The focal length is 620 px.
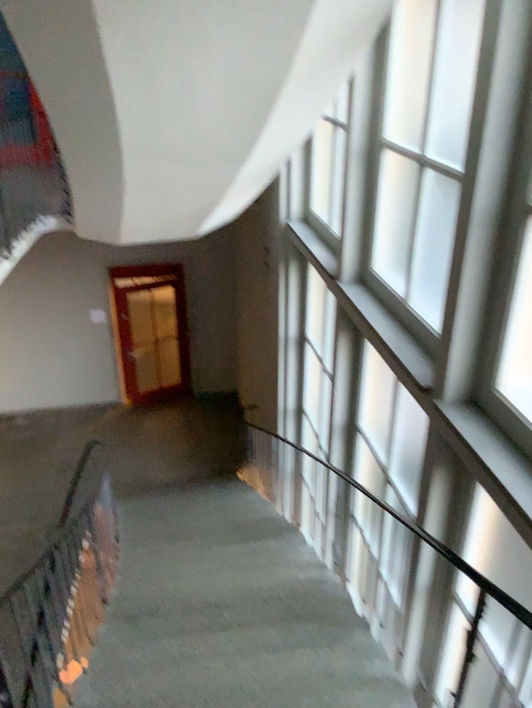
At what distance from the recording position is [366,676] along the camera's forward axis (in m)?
3.15

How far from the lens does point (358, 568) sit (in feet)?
14.4

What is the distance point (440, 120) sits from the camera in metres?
3.19

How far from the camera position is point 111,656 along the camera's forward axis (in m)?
3.55

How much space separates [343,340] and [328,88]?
217cm

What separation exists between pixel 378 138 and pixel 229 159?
1003 mm

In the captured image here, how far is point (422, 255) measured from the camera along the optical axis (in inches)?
142

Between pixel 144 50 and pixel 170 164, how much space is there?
4.34 feet

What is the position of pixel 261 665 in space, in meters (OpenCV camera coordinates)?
(-0.02, 1.65, 3.32)

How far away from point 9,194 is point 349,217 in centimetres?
254

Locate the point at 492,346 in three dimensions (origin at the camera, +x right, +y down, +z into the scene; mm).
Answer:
(998, -35, 2747)

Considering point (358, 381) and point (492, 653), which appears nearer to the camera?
point (492, 653)

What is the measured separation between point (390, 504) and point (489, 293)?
2.29 meters

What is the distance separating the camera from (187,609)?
420 centimetres

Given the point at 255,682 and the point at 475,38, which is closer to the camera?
the point at 475,38

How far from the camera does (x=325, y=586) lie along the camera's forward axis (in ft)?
14.7

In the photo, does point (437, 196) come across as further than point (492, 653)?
Yes

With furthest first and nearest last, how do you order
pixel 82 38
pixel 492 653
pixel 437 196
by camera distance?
pixel 437 196 > pixel 492 653 > pixel 82 38

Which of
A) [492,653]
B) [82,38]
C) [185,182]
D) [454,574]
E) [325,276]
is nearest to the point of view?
[82,38]

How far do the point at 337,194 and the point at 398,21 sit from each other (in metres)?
1.22

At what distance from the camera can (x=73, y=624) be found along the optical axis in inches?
115

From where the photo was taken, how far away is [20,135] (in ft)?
14.0

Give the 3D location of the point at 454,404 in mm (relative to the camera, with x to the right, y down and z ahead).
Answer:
(898, 241, 2973)
